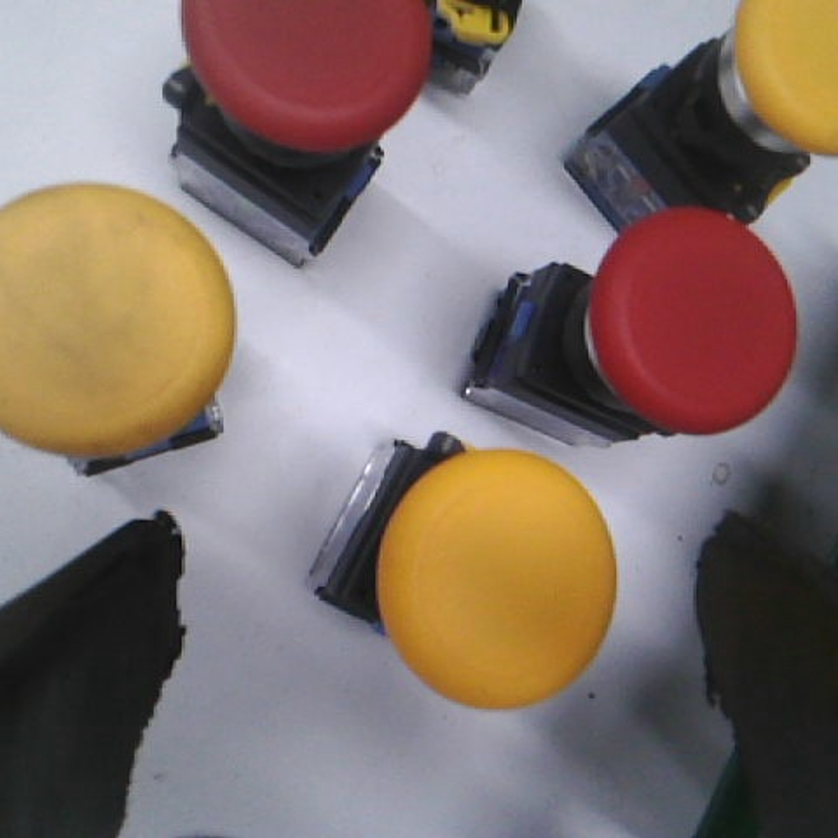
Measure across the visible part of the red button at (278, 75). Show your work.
Real size: about 3.4 cm
Opposite edges: (198, 75), (425, 75)
Size in pixels = 425 - 198 = 227 px
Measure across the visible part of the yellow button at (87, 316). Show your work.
Real size: about 3.8 cm
Opposite edges: (87, 184), (87, 456)
Size in pixels = 456 - 184 = 272 px
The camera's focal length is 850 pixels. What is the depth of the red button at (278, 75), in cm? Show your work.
Distance = focal length * real size / size in pixels = 850 * 3.4 / 227 = 12.7 cm
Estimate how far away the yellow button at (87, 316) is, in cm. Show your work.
Distance = focal length * real size / size in pixels = 850 * 3.8 / 272 = 11.9 cm
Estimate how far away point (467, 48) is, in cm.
19.7
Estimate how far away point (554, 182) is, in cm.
22.3
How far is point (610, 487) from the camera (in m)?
0.219
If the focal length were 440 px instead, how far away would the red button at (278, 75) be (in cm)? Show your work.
Distance = focal length * real size / size in pixels = 440 * 3.4 / 227 = 6.6 cm
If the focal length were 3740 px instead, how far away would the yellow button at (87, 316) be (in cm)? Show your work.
Distance = focal length * real size / size in pixels = 3740 * 3.8 / 272 = 52.2 cm
